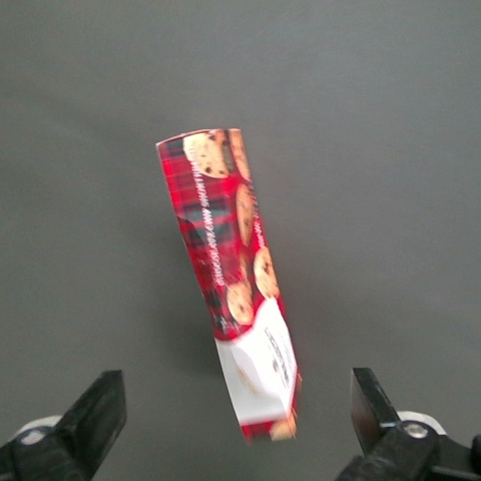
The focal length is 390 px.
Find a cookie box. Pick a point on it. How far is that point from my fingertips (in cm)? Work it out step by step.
Where the fingertips would meet: at (234, 370), depth ≈ 16.3 cm
Cookie box: at (230, 270), depth ≈ 27.8 cm
Ahead = object depth − fingertip depth = 27.8 − 16.3 = 11.5 cm
Right of the fingertips ≈ -1.1 cm
Down from the fingertips ≈ -3.5 cm
Straight-line distance = √(ahead² + right² + down²) = √(11.5² + (-1.1)² + (-3.5)²) = 12.1 cm
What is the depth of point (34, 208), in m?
0.375
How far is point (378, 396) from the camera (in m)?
0.122
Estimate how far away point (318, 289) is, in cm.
37.6
